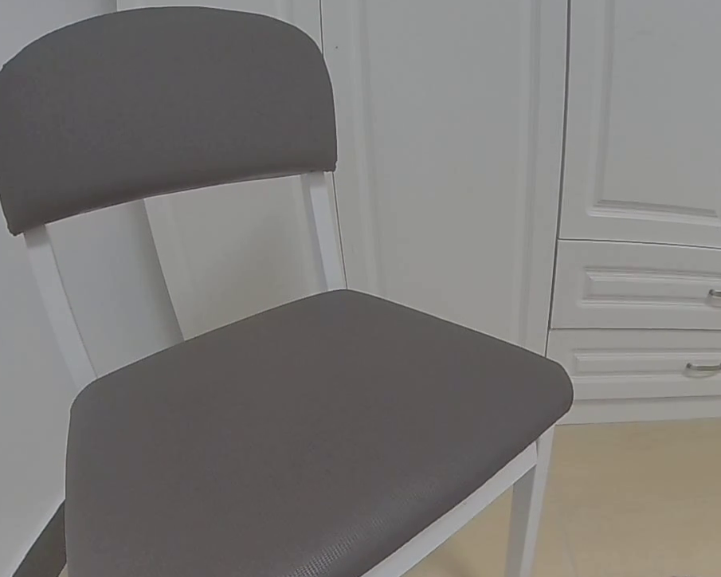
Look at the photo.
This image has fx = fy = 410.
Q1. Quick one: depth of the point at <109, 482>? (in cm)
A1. In camera coordinates, the point at <109, 482> has a depth of 25.4 cm.

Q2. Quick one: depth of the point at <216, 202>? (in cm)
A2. In camera coordinates, the point at <216, 202> has a depth of 80.3 cm.

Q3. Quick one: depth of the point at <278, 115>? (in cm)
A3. In camera coordinates, the point at <278, 115> has a depth of 50.1 cm.

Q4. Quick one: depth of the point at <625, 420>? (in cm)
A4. In camera coordinates, the point at <625, 420> has a depth of 81.9 cm.

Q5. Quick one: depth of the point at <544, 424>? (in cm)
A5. In camera coordinates, the point at <544, 424> has a depth of 26.5 cm.

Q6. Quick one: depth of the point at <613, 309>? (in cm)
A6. In camera coordinates, the point at <613, 309> has a depth of 72.5 cm.

